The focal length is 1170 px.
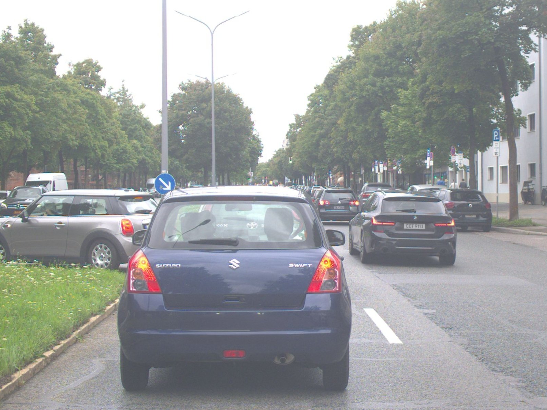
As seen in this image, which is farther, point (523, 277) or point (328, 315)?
point (523, 277)

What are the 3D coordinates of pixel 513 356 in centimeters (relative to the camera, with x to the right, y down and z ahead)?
(218, 137, 1058)

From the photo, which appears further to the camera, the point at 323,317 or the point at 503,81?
the point at 503,81

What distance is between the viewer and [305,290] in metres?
8.12

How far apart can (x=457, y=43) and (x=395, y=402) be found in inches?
1239

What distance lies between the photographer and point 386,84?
211 feet

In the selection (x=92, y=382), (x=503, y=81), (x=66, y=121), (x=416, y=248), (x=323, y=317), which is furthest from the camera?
(x=66, y=121)

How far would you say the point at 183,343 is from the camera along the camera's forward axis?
26.3 ft

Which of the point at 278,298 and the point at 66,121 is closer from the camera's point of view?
the point at 278,298

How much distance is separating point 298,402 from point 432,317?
563 cm

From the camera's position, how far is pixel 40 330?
1024cm

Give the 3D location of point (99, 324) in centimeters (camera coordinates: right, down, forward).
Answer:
(-179, 123, 1215)

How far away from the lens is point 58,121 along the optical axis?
77856mm

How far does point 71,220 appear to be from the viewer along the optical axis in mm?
19973

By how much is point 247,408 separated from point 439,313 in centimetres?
642

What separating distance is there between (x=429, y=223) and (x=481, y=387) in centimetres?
1261

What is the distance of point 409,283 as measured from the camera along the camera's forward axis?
60.1 ft

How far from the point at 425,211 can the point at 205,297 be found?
13841 millimetres

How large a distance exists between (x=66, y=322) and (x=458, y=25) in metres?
30.4

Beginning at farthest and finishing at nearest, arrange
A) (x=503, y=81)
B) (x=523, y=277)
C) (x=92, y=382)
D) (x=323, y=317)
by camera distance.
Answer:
(x=503, y=81)
(x=523, y=277)
(x=92, y=382)
(x=323, y=317)

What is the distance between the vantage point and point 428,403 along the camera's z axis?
8271 mm

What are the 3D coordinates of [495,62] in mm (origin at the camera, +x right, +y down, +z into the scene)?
(7292, -4646, 38310)

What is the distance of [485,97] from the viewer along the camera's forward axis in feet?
156
